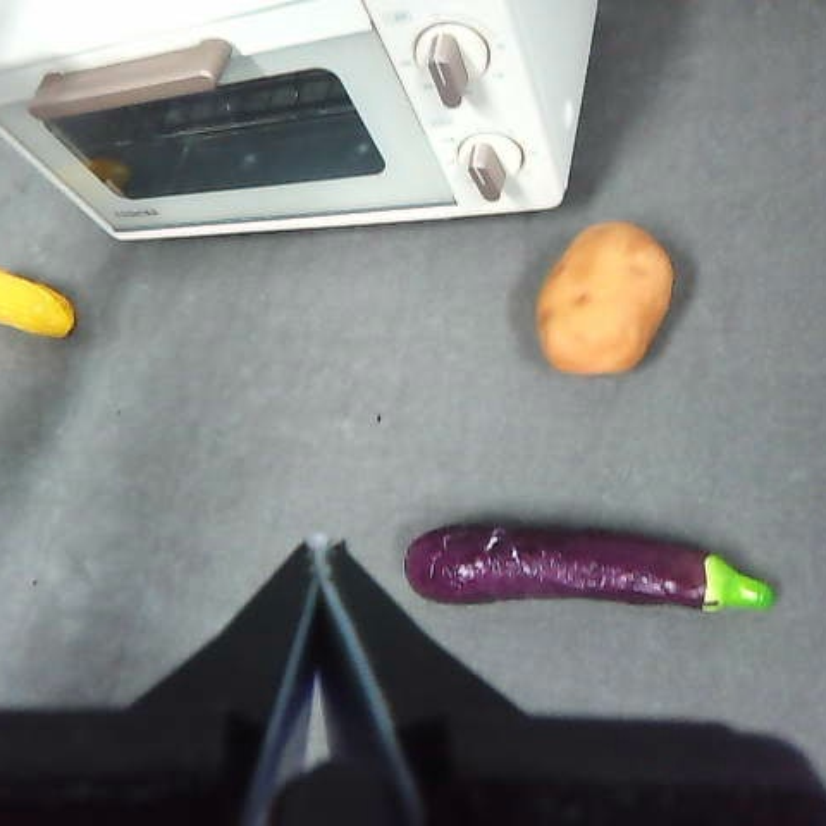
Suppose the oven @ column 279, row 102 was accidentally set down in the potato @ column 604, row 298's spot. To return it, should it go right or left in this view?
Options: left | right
left
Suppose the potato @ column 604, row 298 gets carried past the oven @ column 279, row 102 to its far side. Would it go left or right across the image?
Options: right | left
left
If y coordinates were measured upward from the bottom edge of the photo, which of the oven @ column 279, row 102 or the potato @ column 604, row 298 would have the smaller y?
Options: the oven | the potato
the potato
